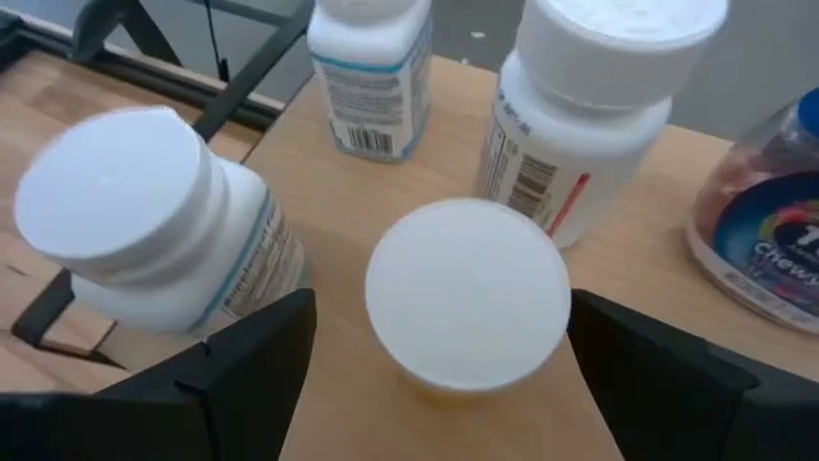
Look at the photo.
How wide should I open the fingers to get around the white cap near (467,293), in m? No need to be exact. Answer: Around 0.05 m across.
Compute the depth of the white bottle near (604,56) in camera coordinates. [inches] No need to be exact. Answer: Depth: 4 in.
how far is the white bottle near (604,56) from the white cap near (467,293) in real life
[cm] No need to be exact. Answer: They're about 6 cm apart.
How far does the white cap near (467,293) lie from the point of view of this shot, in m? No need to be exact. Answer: It's roughly 0.09 m from the lens.
